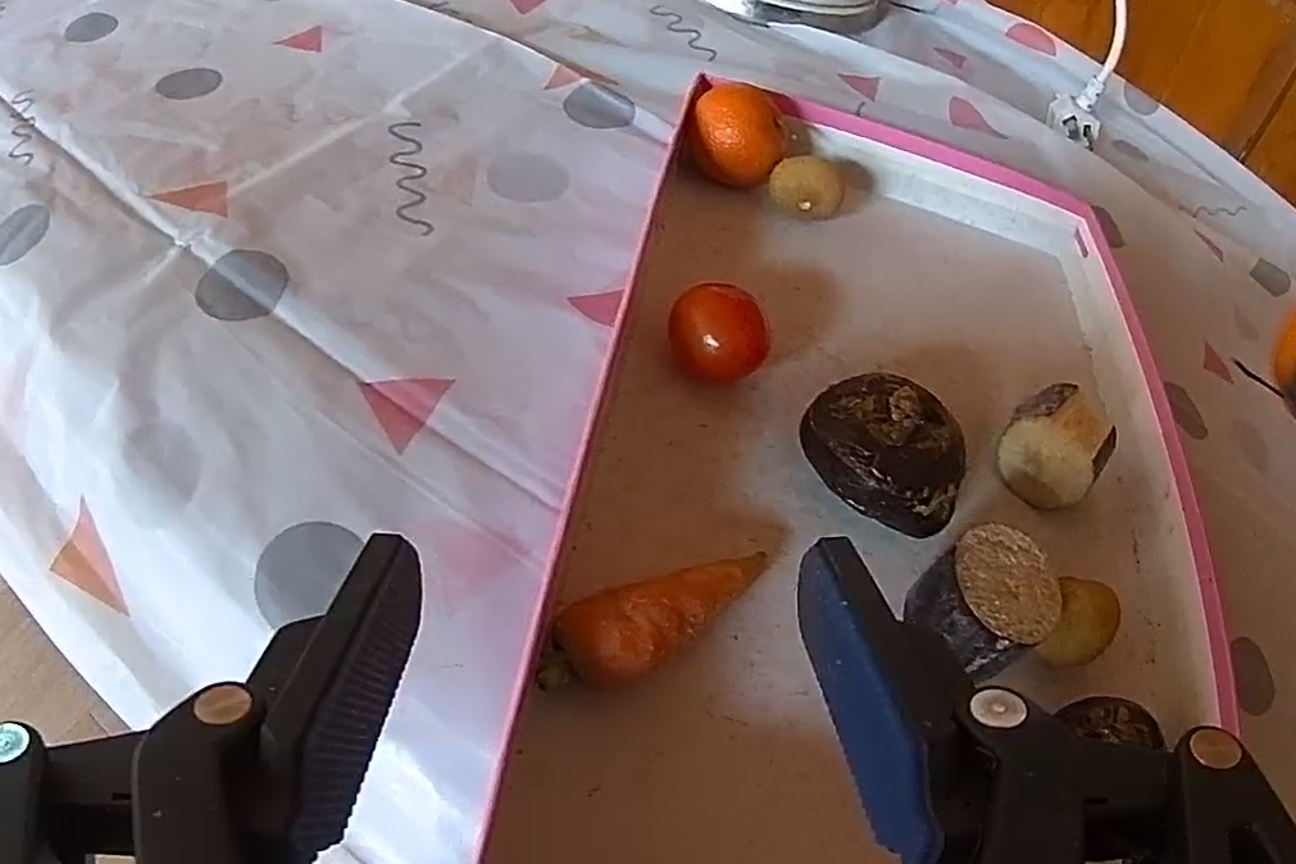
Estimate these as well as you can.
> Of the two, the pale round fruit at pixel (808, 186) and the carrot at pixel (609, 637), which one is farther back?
the pale round fruit
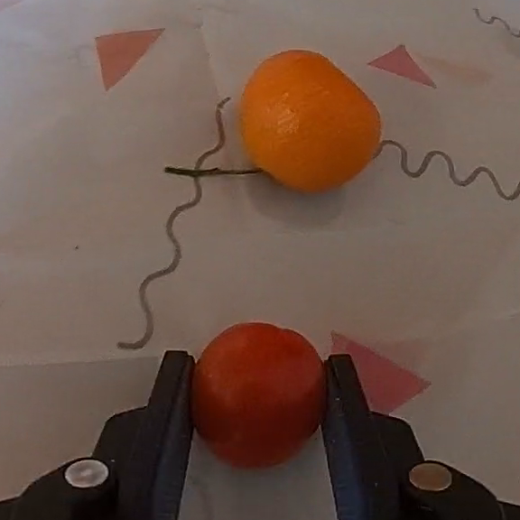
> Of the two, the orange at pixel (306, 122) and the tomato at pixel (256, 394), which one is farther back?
the orange
